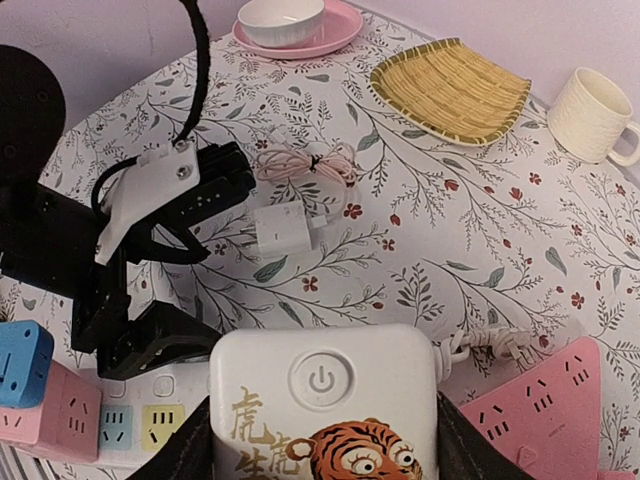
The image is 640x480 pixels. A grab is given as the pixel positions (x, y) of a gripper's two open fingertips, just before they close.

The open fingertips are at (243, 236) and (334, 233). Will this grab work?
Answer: No

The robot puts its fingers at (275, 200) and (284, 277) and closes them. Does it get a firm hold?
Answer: Yes

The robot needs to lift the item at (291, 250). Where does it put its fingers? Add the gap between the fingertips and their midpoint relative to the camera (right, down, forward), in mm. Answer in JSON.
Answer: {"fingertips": [[276, 199], [302, 275]], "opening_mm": 79, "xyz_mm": [-28, -3, 291]}

